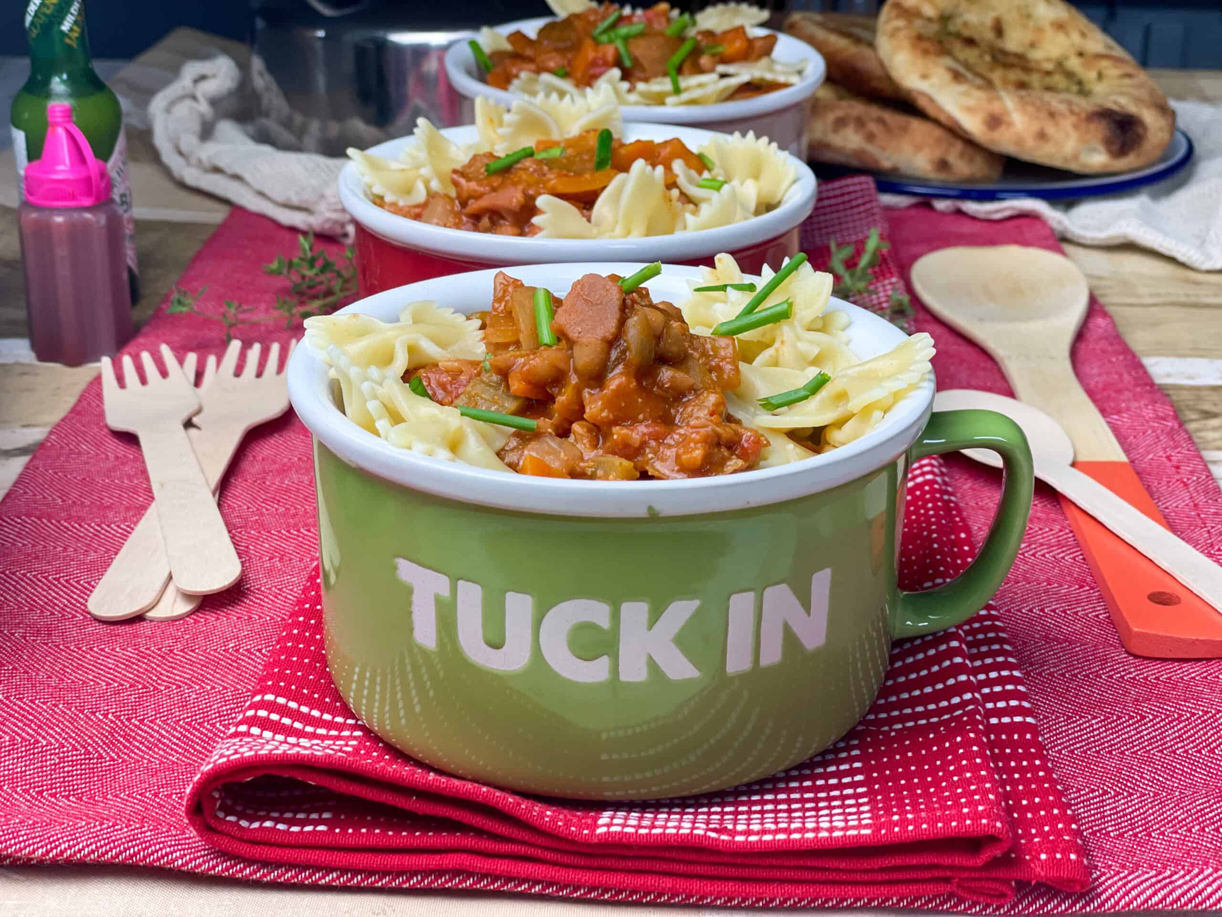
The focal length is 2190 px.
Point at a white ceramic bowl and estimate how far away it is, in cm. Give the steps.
Location: (596, 492)
Opposite edges: (293, 404), (914, 438)
Size in pixels = √((914 - 293)² + (438 - 404)²) = 622 px
Actual size ≈ 13.5 cm
Depth = focal length × actual size / size in pixels = 2190 × 13.5 / 622 = 47.5 cm
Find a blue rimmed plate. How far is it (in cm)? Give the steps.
Location: (1044, 179)
Opposite edges: (820, 175), (1187, 164)
Size in pixels = √((1187 - 820)² + (175 - 164)²) = 367 px
Actual size ≈ 15.9 cm
Depth = focal length × actual size / size in pixels = 2190 × 15.9 / 367 = 94.9 cm
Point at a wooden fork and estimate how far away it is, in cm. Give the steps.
Location: (215, 456)
Opposite edges: (118, 620), (271, 346)
Size in pixels = √((271 - 118)² + (620 - 346)²) = 314 px
Actual size ≈ 9.7 cm
Depth = focal length × actual size / size in pixels = 2190 × 9.7 / 314 = 67.7 cm
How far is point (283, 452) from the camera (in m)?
0.692
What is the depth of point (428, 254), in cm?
63.8
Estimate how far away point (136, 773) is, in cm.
52.5
